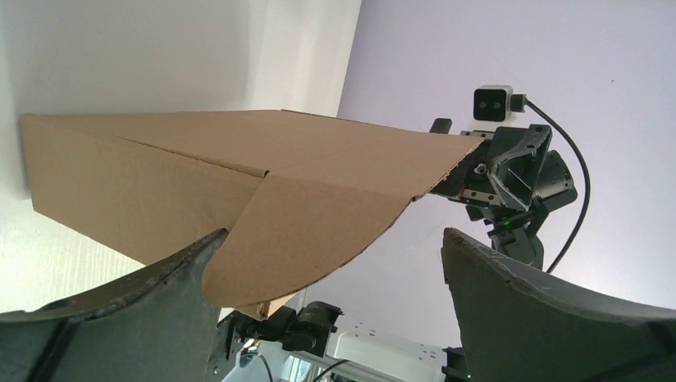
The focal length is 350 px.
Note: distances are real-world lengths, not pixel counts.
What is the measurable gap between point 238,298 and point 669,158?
0.96 metres

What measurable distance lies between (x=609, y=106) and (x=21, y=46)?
0.94 meters

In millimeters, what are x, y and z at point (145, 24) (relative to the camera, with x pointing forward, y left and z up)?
(272, 149, 129)

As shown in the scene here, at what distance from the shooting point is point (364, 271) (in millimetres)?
926

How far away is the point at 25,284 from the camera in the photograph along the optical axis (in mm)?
236

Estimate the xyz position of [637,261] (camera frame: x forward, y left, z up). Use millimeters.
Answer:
(765, -660, -157)

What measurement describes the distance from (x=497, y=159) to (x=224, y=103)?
0.30m

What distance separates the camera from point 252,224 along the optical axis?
12.9 cm

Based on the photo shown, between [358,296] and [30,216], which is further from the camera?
[358,296]

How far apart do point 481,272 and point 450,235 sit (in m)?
0.03

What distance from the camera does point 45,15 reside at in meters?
0.21

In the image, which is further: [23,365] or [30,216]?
[30,216]

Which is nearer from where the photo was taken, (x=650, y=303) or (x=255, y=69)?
(x=255, y=69)

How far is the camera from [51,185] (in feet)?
0.66

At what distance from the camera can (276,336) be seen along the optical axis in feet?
2.05

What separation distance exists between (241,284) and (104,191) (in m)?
0.11

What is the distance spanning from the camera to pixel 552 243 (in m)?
0.80

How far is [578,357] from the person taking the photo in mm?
62

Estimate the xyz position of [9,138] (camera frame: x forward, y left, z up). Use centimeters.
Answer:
(20.6, 19.2, 3.0)

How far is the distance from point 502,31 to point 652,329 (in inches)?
34.70

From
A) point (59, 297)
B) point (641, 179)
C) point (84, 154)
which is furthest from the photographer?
point (641, 179)

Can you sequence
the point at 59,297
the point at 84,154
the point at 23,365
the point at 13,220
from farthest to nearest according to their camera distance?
the point at 59,297
the point at 13,220
the point at 84,154
the point at 23,365

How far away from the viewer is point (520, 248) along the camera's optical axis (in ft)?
1.51
